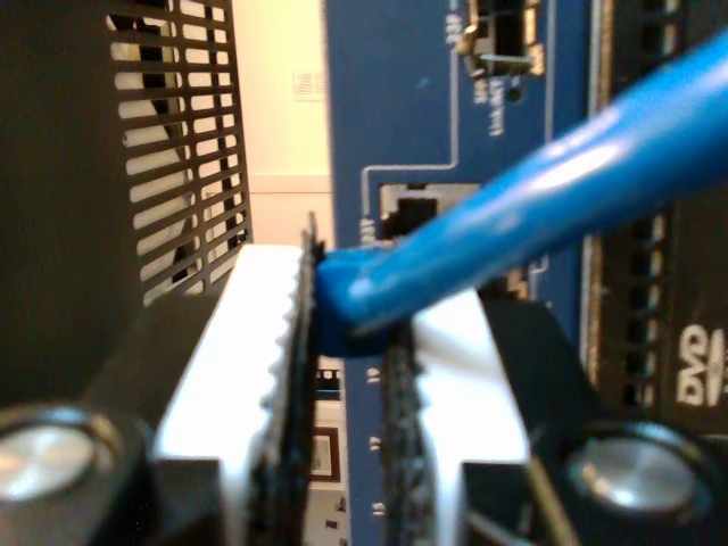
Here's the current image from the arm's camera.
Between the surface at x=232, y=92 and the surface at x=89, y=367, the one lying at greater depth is the surface at x=232, y=92.
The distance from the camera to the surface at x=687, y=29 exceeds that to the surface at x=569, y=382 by 1.1 inches.
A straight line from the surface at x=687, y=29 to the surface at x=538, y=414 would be 2.7 inches long.
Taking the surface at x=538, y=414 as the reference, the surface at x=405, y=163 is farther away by 2.1 inches.
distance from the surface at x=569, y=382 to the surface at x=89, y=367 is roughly 12.0 inches
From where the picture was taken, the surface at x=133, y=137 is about 14.4 inches away.
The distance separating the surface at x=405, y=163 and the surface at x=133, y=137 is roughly 11.0 inches.
